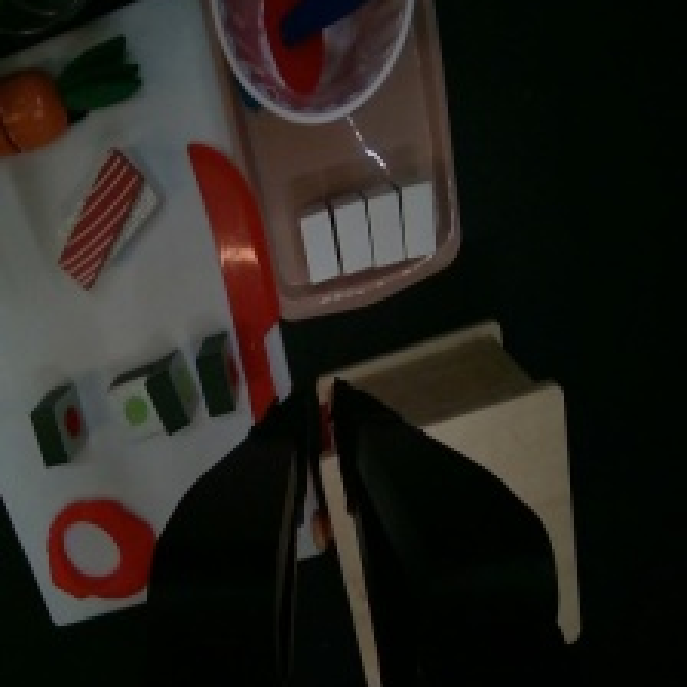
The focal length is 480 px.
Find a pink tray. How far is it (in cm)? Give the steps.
Position in the image: (403, 136)
Opposite edges: (237, 143), (444, 96)
Apparent size = √((444 - 237)² + (143 - 96)²) = 212 px
Actual size ≈ 14.6 cm
Depth = focal length × actual size / apparent size = 480 × 14.6 / 212 = 33.1 cm
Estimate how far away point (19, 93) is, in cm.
31.4
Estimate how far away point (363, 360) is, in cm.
39.0
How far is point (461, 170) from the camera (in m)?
0.355
